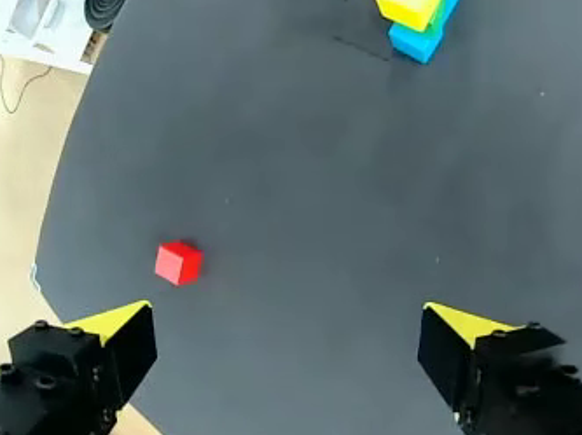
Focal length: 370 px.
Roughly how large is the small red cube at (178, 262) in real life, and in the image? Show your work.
Physical span ≈ 4.0 cm
Edges: (158, 258), (199, 268)
Span in the image = √((199 − 158)² + (268 − 258)²) = 42 px
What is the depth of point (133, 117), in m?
0.381
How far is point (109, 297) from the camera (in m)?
0.393
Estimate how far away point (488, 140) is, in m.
0.243
